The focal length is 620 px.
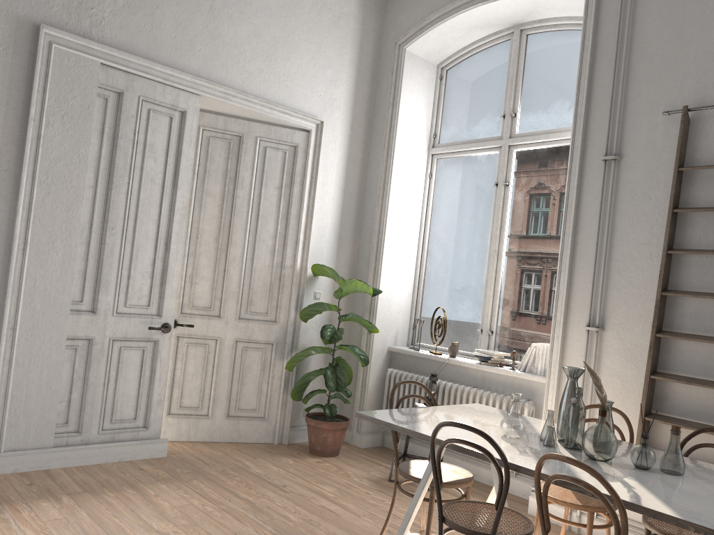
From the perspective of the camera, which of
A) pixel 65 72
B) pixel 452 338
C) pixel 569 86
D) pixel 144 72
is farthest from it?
pixel 452 338

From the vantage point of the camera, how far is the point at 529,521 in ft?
9.53

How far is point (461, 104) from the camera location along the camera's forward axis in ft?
19.3

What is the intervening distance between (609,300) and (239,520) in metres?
2.74

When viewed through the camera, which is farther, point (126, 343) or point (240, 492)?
point (126, 343)

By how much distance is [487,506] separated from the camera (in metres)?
3.06

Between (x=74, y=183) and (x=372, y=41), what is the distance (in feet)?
10.5

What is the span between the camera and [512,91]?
17.8 ft

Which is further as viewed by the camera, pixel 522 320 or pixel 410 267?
pixel 410 267

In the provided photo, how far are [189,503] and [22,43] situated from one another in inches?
123

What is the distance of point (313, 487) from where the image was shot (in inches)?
174

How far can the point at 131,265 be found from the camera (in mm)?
4558

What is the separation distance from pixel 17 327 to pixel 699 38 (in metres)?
4.72

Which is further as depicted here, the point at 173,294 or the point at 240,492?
the point at 173,294

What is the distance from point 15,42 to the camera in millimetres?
3943

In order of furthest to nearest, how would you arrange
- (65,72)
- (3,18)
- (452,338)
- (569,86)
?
(452,338), (569,86), (65,72), (3,18)

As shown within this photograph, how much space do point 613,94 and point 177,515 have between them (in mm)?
3897

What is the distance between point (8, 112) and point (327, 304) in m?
2.78

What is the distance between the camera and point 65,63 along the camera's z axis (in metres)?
4.15

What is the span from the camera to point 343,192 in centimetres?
585

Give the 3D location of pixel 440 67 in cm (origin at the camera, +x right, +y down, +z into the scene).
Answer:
(82, -202, 608)

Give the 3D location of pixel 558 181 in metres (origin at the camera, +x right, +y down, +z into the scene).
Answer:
(1.64, -0.75, 5.05)

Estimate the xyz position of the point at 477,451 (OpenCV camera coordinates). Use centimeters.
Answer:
(54, 80, 277)
